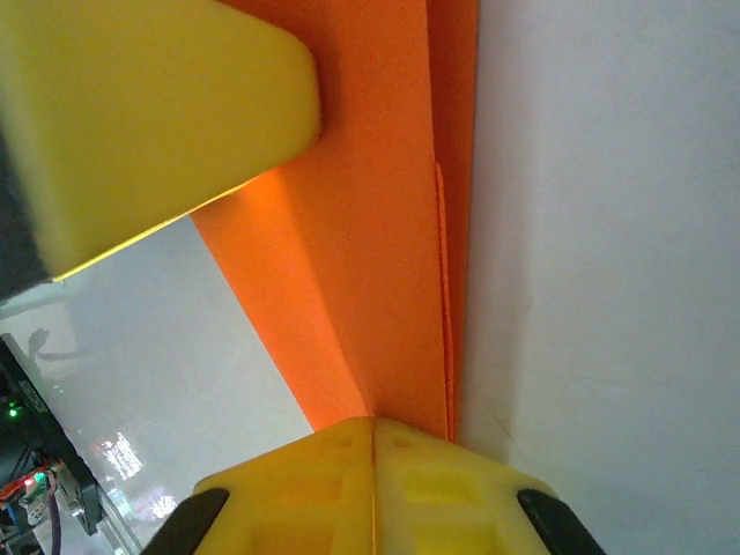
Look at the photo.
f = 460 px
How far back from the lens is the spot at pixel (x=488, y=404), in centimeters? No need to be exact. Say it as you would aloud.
Eight centimetres

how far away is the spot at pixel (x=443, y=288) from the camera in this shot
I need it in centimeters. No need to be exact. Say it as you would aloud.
Seven centimetres

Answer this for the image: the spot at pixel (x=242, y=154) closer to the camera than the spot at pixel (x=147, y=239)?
Yes

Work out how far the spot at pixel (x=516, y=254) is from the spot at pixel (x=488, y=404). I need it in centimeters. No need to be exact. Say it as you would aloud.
Three centimetres

